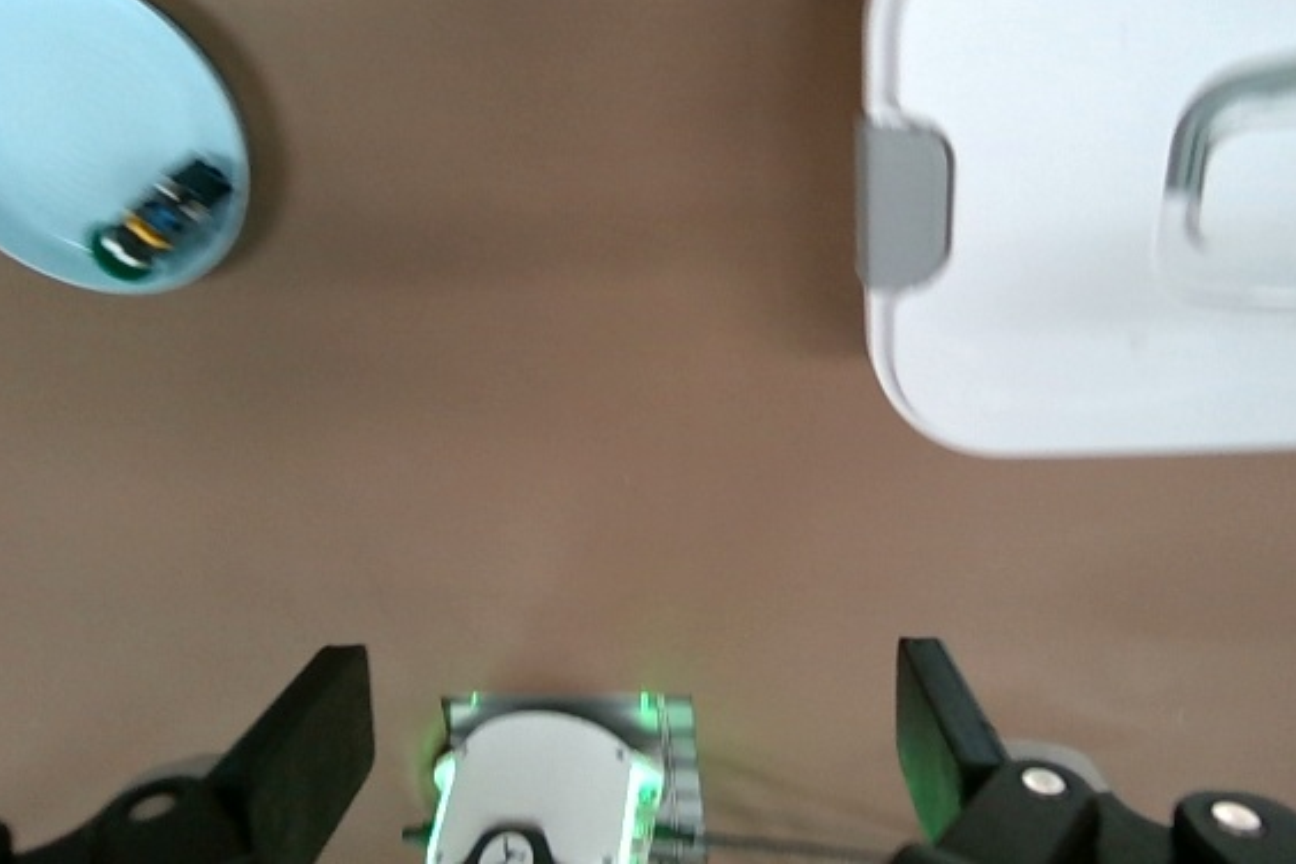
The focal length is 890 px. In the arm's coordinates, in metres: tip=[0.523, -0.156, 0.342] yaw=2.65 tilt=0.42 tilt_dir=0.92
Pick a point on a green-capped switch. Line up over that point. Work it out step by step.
Green-capped switch: at (150, 226)
Spot straight below the gripper: (717, 121)
Gap right in the image ≈ -0.300 m
Gap up in the image ≈ -0.043 m
Image right, in the arm's axes = (cos(yaw), sin(yaw)) = (cos(2.65), sin(2.65)) = (-0.882, 0.472)
Image up, in the arm's axes = (-sin(yaw), cos(yaw)) = (-0.472, -0.882)
Move = gap right · image right + gap up · image up = -0.300 · (-0.882, 0.472) + (-0.043) · (-0.472, -0.882) = (0.285, -0.104) m
Target = tip + move = (0.523, -0.156) + (0.285, -0.104) = (0.808, -0.260) m
Distance to move = √(0.285² + (-0.104)²) = 0.303 m
Lined up before the move (within 0.02 m)? 0.303 ≥ 0.02, so no
